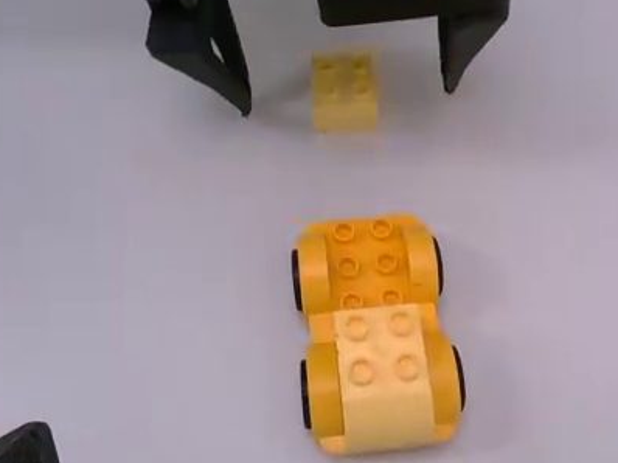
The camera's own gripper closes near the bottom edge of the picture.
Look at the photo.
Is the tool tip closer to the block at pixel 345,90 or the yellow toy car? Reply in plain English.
In the comparison of the block at pixel 345,90 and the yellow toy car, the gripper's nearest is the yellow toy car.
